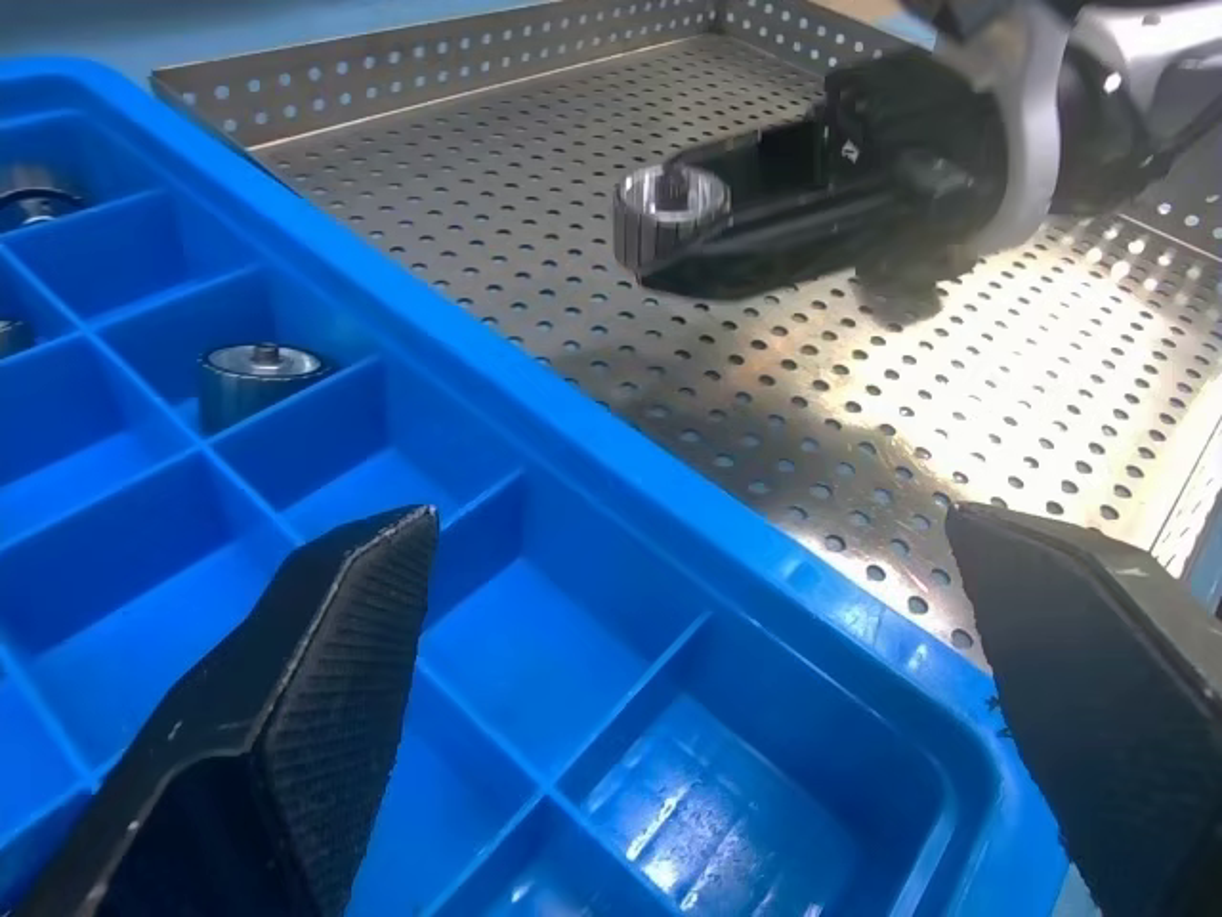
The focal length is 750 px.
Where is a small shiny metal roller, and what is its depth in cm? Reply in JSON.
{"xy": [673, 201], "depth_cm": 22.1}
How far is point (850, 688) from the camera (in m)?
0.140
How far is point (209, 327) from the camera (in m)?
0.221
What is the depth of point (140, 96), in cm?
25.3
